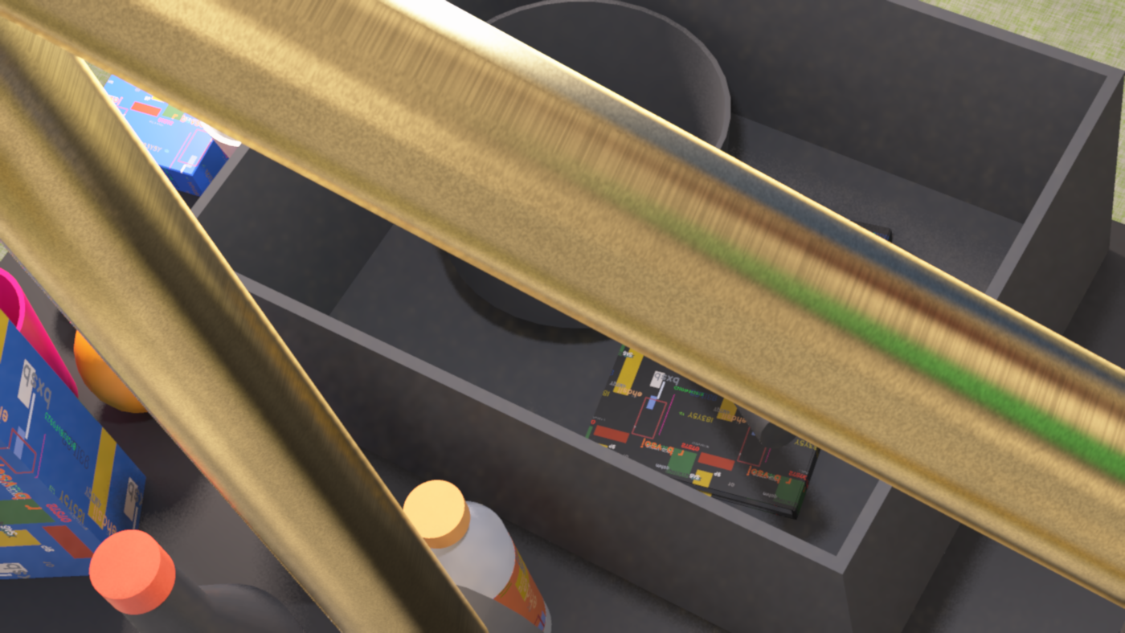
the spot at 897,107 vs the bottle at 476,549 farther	the spot at 897,107
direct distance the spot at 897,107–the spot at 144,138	479 millimetres
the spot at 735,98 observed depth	1202 millimetres
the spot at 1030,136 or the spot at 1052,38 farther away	the spot at 1052,38
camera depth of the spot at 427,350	1176 millimetres
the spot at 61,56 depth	507 millimetres
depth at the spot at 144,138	1265 millimetres
